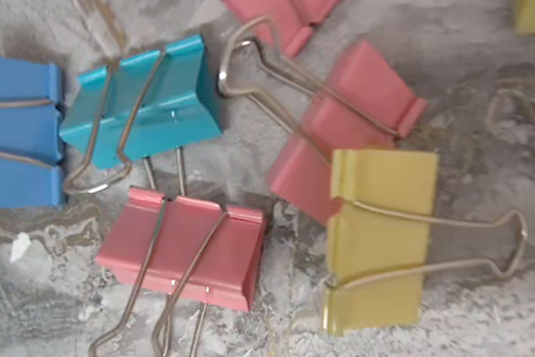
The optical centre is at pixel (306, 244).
Query: xyz of the blue binder clip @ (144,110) relative to the camera, in cm, axes x right, y down, z forward.
Result: [-4.7, -4.0, 16.6]
